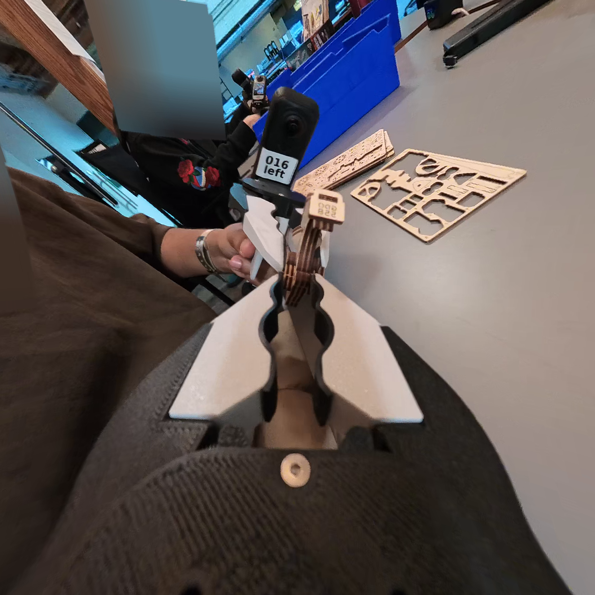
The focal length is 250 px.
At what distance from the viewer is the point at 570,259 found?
0.485 feet

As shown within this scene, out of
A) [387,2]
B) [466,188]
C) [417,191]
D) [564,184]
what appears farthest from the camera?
[387,2]

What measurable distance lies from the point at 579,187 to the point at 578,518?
0.640 feet

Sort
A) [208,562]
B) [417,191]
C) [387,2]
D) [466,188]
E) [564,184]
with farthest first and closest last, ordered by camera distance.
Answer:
1. [387,2]
2. [417,191]
3. [466,188]
4. [564,184]
5. [208,562]

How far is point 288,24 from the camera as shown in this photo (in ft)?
15.270

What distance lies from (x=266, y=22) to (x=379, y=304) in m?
6.889

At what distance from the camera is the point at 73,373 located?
195mm

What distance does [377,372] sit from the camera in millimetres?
75

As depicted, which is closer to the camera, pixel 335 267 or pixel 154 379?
pixel 154 379

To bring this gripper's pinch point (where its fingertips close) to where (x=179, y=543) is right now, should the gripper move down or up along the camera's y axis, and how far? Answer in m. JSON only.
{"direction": "down", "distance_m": 0.055}

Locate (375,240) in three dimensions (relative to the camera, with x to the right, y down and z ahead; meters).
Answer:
(0.081, -0.060, 0.260)

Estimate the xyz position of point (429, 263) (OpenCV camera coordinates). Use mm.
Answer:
(108, -28, 203)

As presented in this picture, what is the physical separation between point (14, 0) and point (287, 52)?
15.182 ft

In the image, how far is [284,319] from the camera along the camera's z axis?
0.333 m

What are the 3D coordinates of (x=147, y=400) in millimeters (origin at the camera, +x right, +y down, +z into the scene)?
(-40, 28, 67)

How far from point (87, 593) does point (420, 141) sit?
42.2cm

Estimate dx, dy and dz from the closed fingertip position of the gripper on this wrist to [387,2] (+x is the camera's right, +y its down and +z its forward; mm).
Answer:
(228, -734, 481)

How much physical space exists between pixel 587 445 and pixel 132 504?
16.4 cm

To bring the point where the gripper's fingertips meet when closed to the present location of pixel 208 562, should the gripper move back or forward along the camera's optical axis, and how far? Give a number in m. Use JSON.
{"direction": "back", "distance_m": 0.114}

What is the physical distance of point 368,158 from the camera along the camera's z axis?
359 mm

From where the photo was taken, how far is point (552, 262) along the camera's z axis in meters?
0.152

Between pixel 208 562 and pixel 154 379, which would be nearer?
pixel 208 562

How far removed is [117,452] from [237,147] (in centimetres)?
104.4

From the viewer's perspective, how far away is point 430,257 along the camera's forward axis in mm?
207

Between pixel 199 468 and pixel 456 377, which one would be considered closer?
pixel 199 468

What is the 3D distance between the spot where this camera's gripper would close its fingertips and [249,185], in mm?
133

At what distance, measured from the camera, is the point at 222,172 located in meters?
0.937
